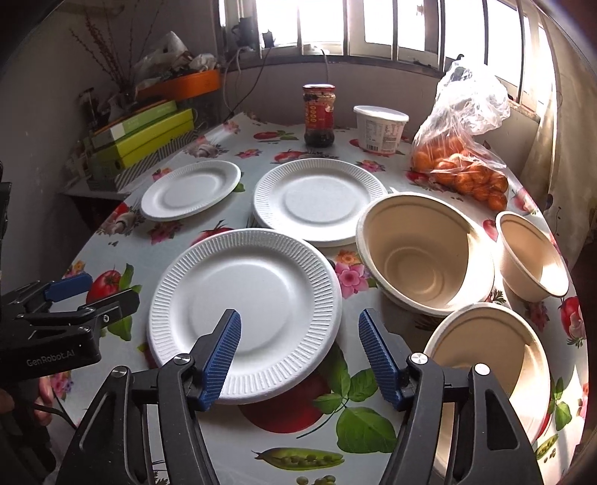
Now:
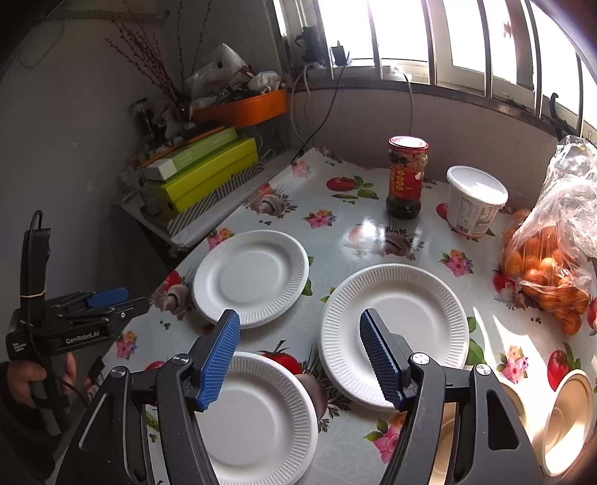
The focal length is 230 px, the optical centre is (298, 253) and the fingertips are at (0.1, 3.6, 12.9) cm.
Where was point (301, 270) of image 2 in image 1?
[235, 175]
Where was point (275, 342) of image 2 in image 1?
[215, 223]
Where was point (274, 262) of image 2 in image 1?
[211, 178]
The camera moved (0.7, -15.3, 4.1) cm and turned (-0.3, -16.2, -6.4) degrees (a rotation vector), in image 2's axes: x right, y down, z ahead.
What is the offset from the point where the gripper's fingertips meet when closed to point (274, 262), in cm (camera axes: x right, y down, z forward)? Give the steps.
Match in image 1: (211, 178)
Lens distortion: too large to triangulate
Depth by eye ≈ 34.2 cm
Right of the camera = (x - centre x) × depth / focal length = (274 - 298) × 34.2 / 230 = -3.6 cm
Down from the camera = (y - centre y) × depth / focal length = (262 - 253) × 34.2 / 230 = 1.3 cm
From the fingertips = (right, down, depth) - fingertips = (-3.6, 1.3, 34.2) - (0.1, 3.6, 12.9) = (-3.7, -2.3, 21.3) cm
Between the fingers? no
